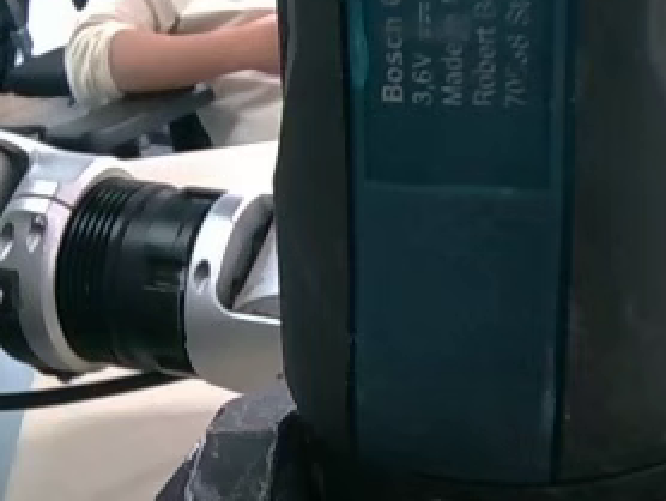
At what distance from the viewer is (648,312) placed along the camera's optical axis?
0.06m

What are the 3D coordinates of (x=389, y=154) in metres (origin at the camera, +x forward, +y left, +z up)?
(0.064, -0.004, 0.006)

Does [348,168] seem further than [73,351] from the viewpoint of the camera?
No

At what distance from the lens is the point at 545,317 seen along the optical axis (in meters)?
0.06

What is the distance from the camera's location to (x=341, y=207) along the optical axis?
6.7 cm

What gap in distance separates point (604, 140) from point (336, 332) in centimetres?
2.4

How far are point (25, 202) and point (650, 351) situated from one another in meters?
0.24

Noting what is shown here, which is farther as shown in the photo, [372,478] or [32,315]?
[32,315]

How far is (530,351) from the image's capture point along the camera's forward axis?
0.210ft

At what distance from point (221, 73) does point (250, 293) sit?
1.05 m

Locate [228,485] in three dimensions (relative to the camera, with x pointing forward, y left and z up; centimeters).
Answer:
(7.3, 0.8, -1.8)

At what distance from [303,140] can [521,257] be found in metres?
0.02

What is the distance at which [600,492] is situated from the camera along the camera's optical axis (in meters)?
0.07

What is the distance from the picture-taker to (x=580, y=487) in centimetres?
6.7

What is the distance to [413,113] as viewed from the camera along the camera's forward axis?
0.06m

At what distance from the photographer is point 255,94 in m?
1.31

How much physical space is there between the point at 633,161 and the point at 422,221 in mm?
15

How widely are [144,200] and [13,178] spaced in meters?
0.05

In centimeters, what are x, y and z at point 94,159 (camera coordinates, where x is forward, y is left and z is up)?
(29.4, 7.0, 2.7)

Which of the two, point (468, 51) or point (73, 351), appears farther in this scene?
point (73, 351)

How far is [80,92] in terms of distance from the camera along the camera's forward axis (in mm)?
1358
